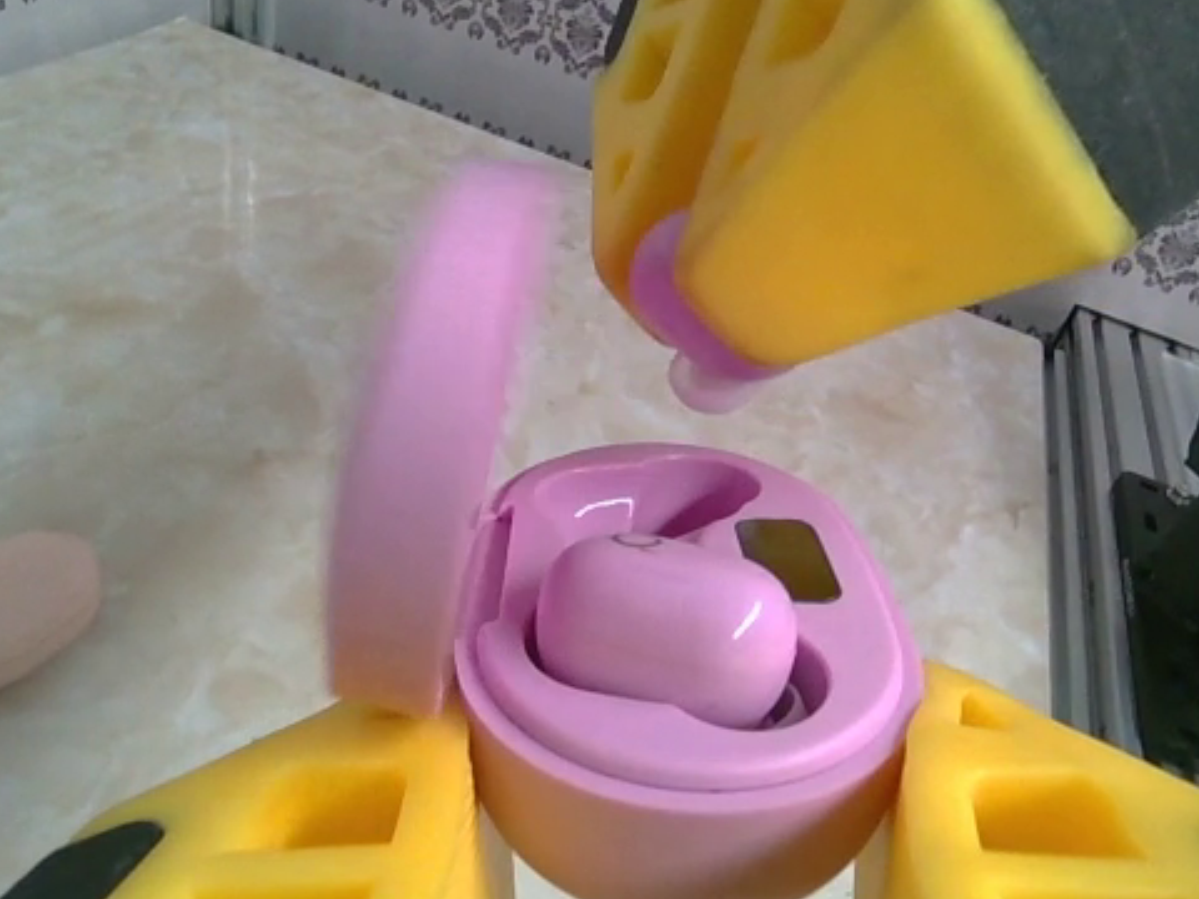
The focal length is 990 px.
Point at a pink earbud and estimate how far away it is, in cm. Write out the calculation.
Location: (648, 620)
Edge pixels: (540, 591), (794, 658)
Apparent size = sqrt((794 - 540)^2 + (658 - 591)^2) = 263 px
True size: about 2.2 cm
Distance = focal length * true size / apparent size = 990 * 2.2 / 263 = 8.3 cm
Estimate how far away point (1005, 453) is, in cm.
57.3
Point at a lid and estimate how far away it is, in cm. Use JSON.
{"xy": [413, 478], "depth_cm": 6.7}
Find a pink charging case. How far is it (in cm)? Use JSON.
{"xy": [675, 820], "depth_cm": 7.1}
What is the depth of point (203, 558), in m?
0.38
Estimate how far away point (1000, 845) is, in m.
0.07
